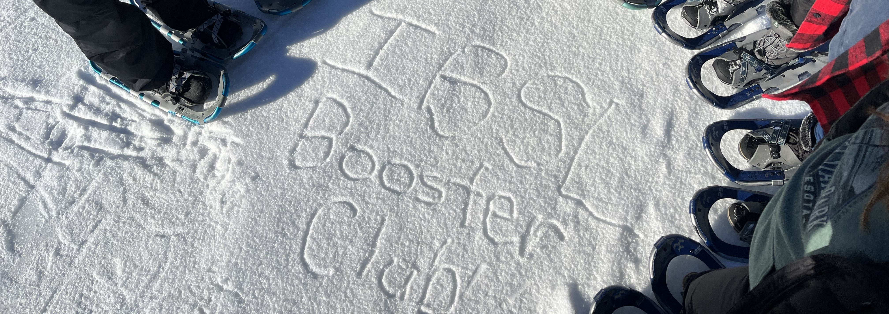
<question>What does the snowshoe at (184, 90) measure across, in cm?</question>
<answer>Best guess: 22.7 centimetres.</answer>
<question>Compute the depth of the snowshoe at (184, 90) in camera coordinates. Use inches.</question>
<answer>Roughly 75.5 inches from the viewpoint.</answer>
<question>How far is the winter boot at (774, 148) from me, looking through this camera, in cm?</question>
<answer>Roughly 171.1 centimetres from the viewpoint.</answer>
